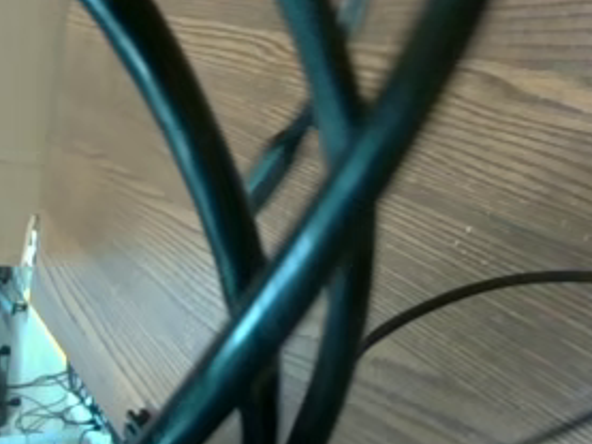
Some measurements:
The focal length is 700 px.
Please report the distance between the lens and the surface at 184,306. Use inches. Estimated at 24.0 inches.
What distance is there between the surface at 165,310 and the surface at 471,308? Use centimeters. Around 34.6 centimeters, point to point.
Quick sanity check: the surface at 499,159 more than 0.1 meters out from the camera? Yes.
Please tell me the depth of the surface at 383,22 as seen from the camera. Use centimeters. Approximately 43.0 centimeters.
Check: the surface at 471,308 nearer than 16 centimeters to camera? No.
